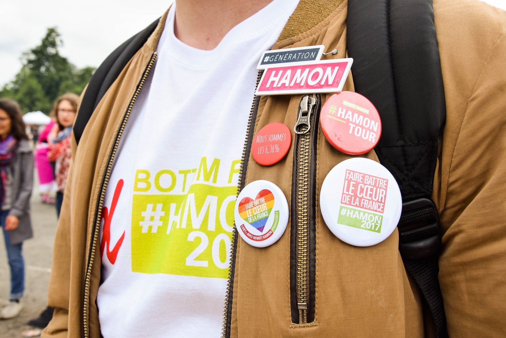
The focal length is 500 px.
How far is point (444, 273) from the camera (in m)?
0.323
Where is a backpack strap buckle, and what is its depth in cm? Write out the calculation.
Position in the image: (419, 230)
Opposite edges: (418, 259), (420, 198)
Apparent size = √((420 - 418)² + (259 - 198)²) = 61 px
True size ≈ 4.0 cm
Distance = focal length × true size / apparent size = 500 × 4.0 / 61 = 32.8 cm
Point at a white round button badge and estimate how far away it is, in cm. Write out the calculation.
Position in the image: (360, 202)
Opposite edges: (348, 159), (373, 244)
Apparent size = √((373 - 348)² + (244 - 159)²) = 89 px
True size ≈ 5.6 cm
Distance = focal length × true size / apparent size = 500 × 5.6 / 89 = 31.5 cm
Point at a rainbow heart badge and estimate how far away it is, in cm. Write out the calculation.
Position in the image: (261, 213)
Opposite edges: (259, 247), (263, 180)
Apparent size = √((263 - 259)² + (247 - 180)²) = 67 px
True size ≈ 4.4 cm
Distance = focal length × true size / apparent size = 500 × 4.4 / 67 = 32.8 cm
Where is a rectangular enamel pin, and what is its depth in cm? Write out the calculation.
Position in the image: (305, 77)
Opposite edges: (258, 85), (349, 71)
Apparent size = √((349 - 258)² + (85 - 71)²) = 92 px
True size ≈ 6.5 cm
Distance = focal length × true size / apparent size = 500 × 6.5 / 92 = 35.3 cm
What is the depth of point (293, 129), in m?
0.341
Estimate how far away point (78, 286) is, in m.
0.449
